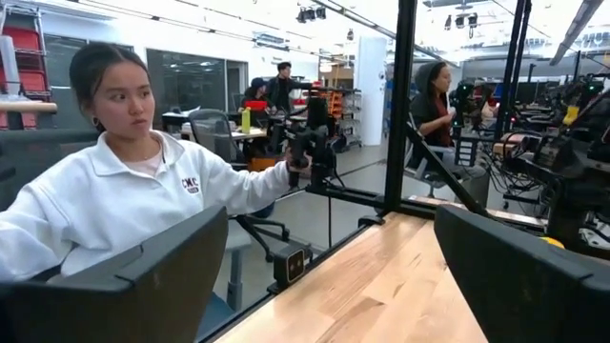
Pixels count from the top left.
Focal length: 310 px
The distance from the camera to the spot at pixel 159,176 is 72.4 cm.
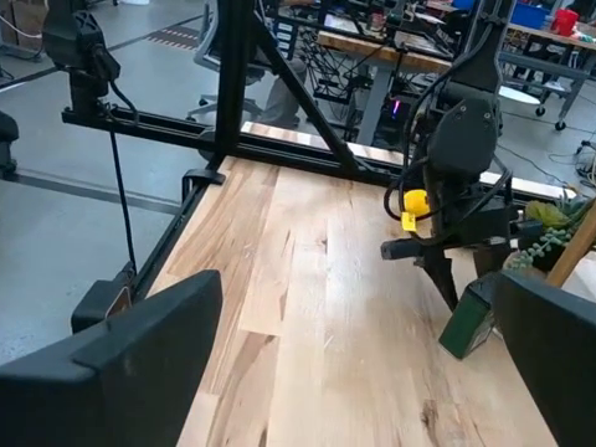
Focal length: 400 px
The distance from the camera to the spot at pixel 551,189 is 84.6 cm.
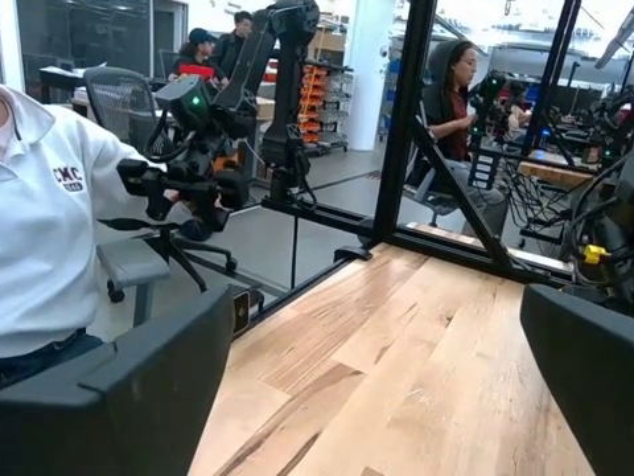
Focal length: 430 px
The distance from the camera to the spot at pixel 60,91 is 324.4 cm.
